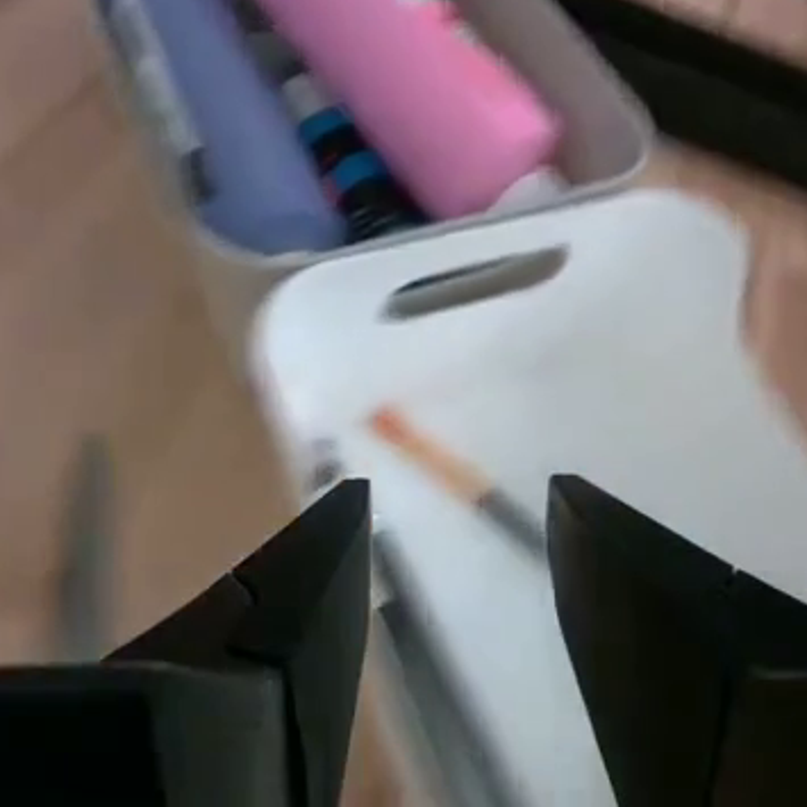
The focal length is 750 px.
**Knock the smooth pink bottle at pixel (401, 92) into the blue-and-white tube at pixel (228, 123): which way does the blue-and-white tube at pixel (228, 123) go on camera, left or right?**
left

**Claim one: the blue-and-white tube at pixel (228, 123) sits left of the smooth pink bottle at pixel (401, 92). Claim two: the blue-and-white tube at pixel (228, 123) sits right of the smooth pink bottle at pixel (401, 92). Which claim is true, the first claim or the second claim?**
the first claim

